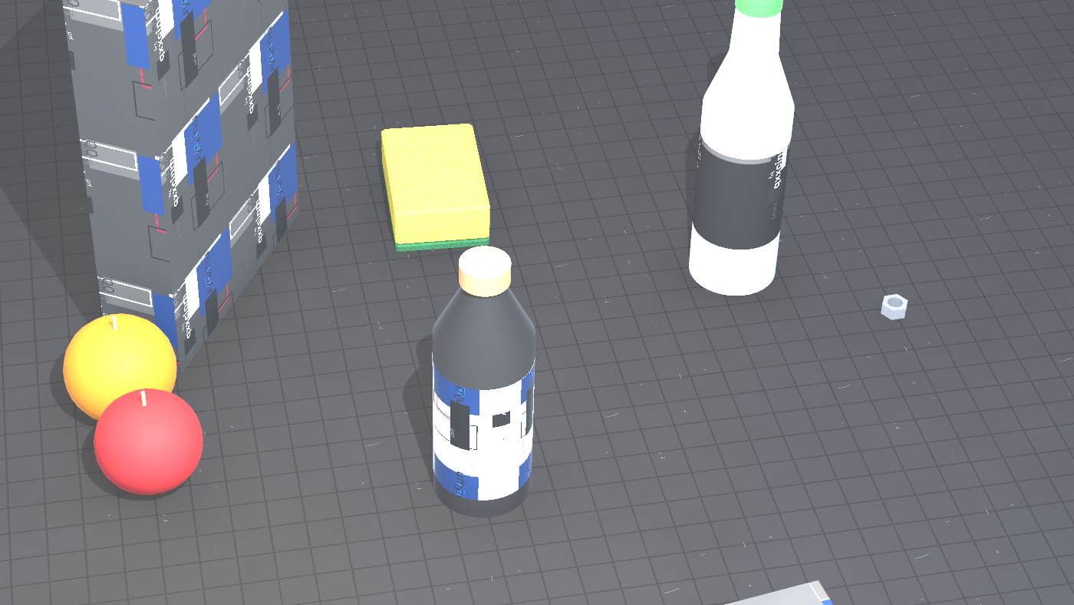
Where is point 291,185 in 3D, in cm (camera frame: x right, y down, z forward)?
(-17.1, -8.1, 159.0)

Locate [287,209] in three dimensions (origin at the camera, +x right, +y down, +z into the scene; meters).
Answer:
(-0.174, -0.065, 1.594)

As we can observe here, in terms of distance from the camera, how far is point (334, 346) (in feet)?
4.96

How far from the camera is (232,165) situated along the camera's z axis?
4.864 ft

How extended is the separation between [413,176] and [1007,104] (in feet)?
1.55

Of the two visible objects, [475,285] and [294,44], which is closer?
[475,285]

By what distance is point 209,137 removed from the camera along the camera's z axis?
1438 millimetres

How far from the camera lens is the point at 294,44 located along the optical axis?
1.79 meters

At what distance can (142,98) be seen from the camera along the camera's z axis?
1.35 metres

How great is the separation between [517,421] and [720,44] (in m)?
0.55

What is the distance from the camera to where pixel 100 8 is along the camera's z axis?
51.90 inches

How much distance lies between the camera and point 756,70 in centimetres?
146.0

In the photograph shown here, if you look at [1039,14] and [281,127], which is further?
[1039,14]

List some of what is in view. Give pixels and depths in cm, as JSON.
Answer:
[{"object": "sponge", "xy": [435, 187], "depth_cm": 159.0}]

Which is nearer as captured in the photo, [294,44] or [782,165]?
[782,165]

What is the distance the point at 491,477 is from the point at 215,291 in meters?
0.26

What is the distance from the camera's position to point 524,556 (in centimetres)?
136.9

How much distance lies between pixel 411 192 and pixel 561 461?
0.26 metres
